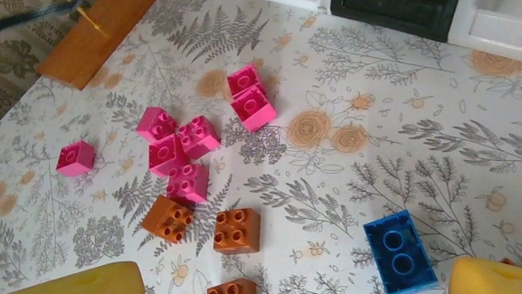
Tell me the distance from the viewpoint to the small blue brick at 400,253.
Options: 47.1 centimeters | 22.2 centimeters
22.2 centimeters
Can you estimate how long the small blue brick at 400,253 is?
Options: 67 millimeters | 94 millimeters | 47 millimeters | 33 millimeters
47 millimeters
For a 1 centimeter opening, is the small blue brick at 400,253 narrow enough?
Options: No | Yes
No
